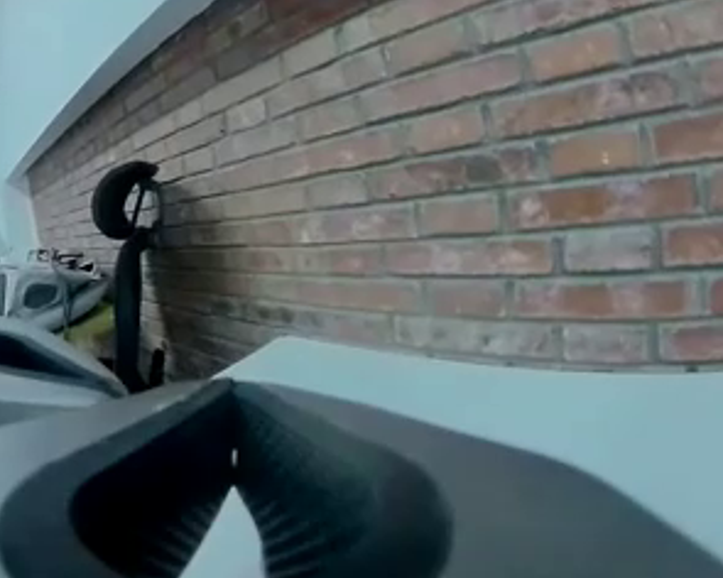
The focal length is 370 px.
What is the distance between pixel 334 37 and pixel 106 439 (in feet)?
1.930

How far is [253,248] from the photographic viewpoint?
722 millimetres

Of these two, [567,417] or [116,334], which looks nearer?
[567,417]

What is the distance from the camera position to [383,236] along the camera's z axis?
0.575m

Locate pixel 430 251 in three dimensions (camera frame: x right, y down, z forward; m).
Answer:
(0.099, -0.052, 0.548)

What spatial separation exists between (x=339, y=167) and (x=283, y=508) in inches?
21.00

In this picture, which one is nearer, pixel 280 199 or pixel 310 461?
pixel 310 461

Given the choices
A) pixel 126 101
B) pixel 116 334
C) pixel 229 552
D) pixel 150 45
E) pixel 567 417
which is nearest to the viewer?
pixel 229 552

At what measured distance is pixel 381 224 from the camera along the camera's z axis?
0.571 meters

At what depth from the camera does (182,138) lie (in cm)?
72.9

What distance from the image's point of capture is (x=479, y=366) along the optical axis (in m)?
0.565

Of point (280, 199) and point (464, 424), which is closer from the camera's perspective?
point (464, 424)

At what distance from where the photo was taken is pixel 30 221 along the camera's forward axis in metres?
1.634

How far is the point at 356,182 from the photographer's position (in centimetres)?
56.4

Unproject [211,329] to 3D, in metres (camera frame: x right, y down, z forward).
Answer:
(-0.364, 0.111, 0.886)

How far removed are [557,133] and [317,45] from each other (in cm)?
37.0

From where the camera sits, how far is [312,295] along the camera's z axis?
0.684m

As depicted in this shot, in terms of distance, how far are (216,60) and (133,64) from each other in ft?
0.912

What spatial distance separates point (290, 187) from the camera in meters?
0.626

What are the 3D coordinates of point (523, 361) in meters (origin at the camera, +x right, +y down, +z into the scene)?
(0.226, 0.103, 0.537)

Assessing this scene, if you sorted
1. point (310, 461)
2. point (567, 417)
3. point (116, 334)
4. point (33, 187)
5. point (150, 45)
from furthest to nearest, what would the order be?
point (33, 187) > point (150, 45) > point (116, 334) > point (567, 417) > point (310, 461)

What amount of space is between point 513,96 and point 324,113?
0.280 meters

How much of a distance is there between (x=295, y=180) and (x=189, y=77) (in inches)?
14.40
